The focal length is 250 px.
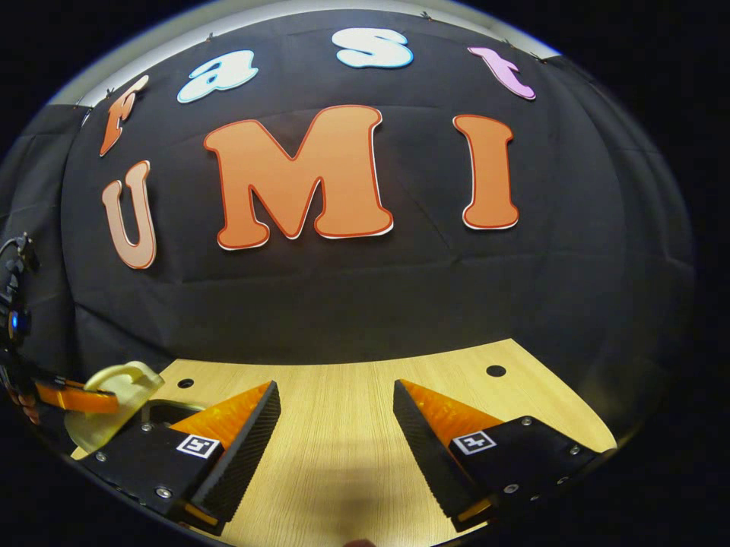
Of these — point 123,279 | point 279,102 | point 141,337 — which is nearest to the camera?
point 279,102

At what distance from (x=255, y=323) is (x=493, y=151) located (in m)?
0.718

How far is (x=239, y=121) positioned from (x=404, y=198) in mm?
383

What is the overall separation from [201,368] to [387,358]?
21.78 inches

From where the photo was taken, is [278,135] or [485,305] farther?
[485,305]

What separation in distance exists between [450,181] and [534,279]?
14.63 inches

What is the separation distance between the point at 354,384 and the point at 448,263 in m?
0.381

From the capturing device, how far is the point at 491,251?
0.501m

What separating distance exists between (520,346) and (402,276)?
455 millimetres

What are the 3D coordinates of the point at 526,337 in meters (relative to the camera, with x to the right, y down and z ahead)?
(0.516, 0.217, 0.616)

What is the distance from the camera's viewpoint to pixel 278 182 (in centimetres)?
41.1

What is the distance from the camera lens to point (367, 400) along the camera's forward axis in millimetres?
468

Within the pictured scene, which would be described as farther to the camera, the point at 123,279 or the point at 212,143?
the point at 123,279

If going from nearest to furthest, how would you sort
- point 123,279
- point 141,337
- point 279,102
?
1. point 279,102
2. point 123,279
3. point 141,337

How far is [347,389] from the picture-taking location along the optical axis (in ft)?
1.675

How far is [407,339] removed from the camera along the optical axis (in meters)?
0.581

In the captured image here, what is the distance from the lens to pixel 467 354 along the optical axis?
601 millimetres

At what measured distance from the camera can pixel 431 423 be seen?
94mm

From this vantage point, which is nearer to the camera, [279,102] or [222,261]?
[279,102]

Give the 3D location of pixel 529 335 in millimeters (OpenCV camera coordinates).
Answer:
(527, 209, 614)

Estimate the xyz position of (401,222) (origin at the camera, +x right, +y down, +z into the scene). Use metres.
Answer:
(0.073, -0.111, 0.463)

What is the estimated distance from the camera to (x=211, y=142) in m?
0.364

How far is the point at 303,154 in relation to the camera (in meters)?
0.396
